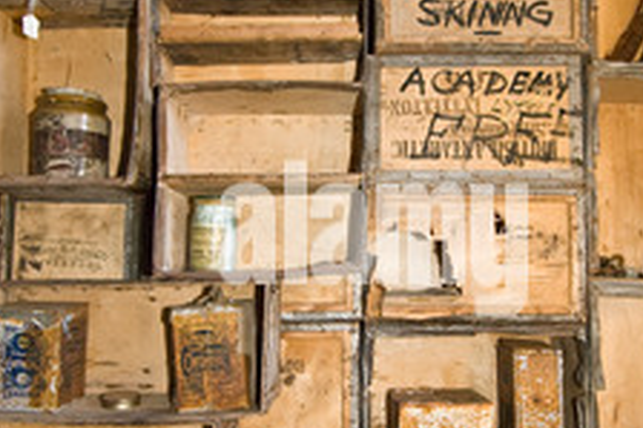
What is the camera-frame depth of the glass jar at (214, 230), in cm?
230.1
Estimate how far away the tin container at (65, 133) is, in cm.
228.7
